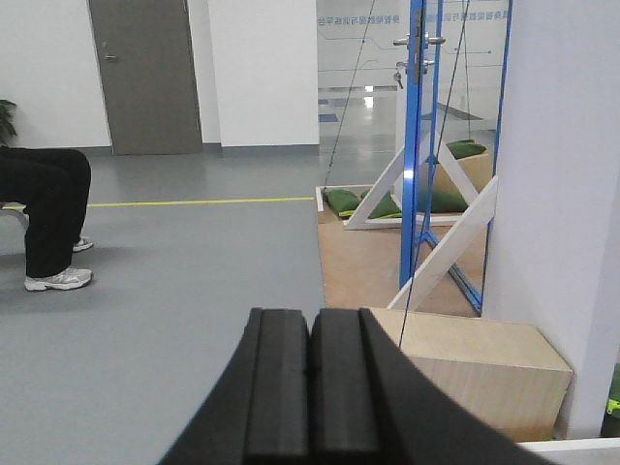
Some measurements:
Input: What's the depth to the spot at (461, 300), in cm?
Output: 201.3 centimetres
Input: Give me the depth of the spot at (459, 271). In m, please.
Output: 2.232 metres
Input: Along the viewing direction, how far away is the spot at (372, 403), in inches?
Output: 3.3 inches
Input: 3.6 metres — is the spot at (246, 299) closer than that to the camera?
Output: yes
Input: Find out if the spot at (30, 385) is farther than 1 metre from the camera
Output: yes
